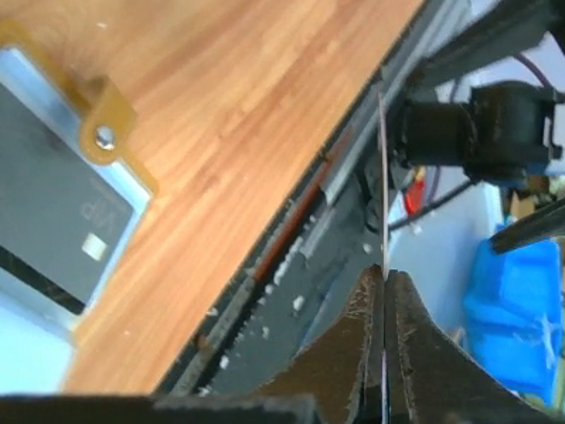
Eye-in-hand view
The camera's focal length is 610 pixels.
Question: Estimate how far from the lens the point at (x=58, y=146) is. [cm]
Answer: 25.7 cm.

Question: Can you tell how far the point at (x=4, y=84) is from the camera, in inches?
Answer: 9.4 in.

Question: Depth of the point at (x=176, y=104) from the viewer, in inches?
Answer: 12.9 in.

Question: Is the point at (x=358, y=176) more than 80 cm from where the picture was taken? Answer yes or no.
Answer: No.

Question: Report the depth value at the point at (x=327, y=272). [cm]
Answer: 48.0 cm.

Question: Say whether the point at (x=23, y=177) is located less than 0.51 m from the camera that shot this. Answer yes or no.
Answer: Yes.

